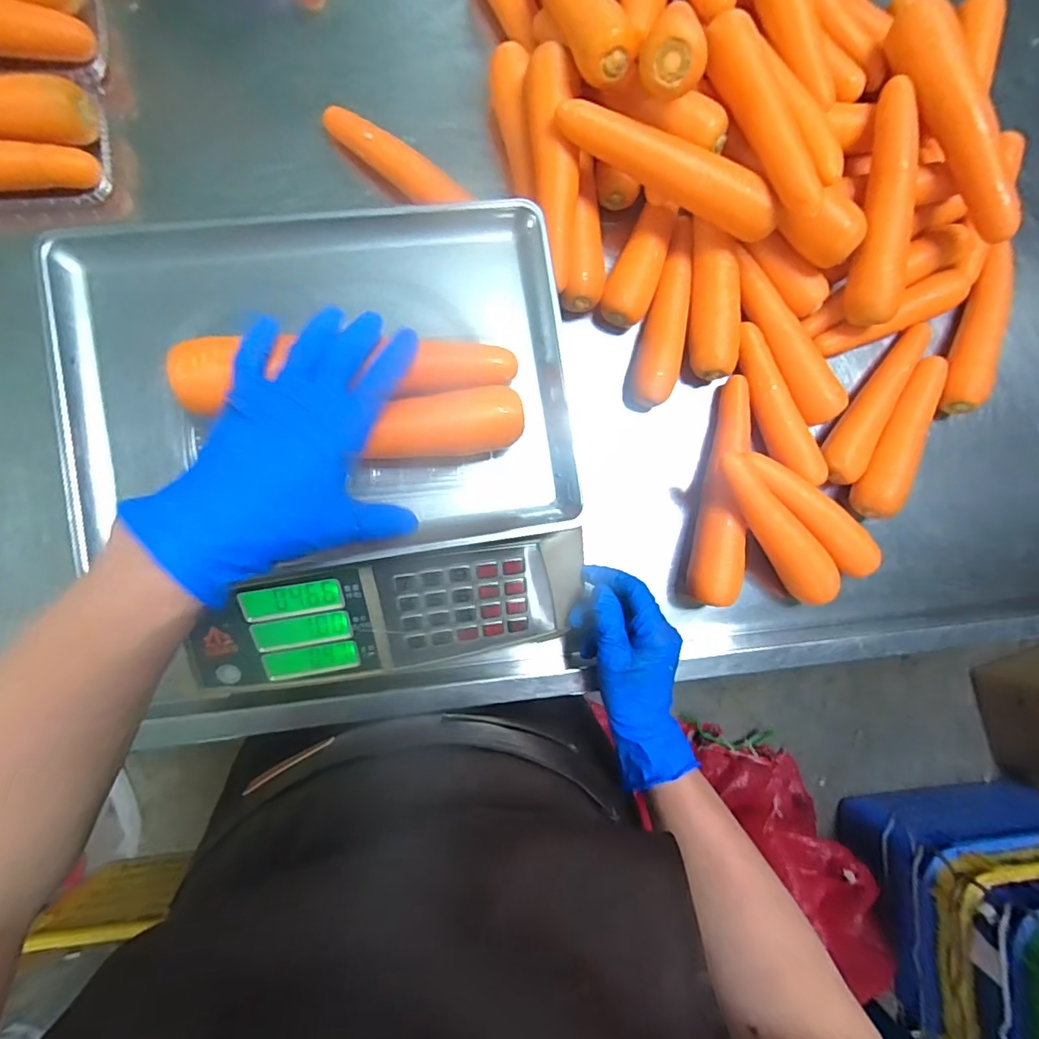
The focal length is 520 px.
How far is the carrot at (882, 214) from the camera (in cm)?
48.8
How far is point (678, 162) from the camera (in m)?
0.415
